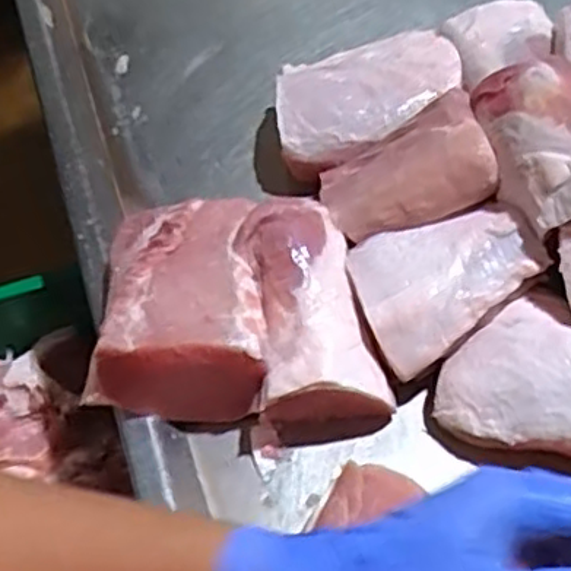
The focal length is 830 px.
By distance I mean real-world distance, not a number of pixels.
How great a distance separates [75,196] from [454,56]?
0.352 meters

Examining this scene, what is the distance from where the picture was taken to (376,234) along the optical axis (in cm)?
63.2

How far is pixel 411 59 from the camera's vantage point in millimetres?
736

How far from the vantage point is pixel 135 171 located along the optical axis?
2.536 feet

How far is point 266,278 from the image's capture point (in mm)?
615

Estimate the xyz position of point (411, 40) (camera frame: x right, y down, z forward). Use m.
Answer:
(0.114, -0.221, 0.756)

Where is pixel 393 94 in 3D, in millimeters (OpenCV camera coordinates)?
(92, -162, 713)

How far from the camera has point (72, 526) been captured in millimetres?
341

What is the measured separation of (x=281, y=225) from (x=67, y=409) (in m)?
0.324

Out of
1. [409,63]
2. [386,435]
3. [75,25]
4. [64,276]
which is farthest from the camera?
[75,25]

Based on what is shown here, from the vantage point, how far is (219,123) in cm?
79.9

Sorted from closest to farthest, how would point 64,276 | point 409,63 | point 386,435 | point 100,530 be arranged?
point 100,530, point 386,435, point 409,63, point 64,276

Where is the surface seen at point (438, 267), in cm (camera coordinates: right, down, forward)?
(11.0, -1.3, 59.4)

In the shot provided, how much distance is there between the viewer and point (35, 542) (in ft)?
1.101

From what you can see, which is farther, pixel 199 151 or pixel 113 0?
pixel 113 0

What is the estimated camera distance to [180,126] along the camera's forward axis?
2.649 ft

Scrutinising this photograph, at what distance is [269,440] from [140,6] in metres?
0.520

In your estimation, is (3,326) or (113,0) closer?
(3,326)

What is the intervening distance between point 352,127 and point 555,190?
0.202 m

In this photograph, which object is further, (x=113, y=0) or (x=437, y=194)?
(x=113, y=0)

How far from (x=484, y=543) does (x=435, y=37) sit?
21.63 inches

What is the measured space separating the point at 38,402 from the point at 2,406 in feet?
0.111

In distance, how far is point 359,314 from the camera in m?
0.606
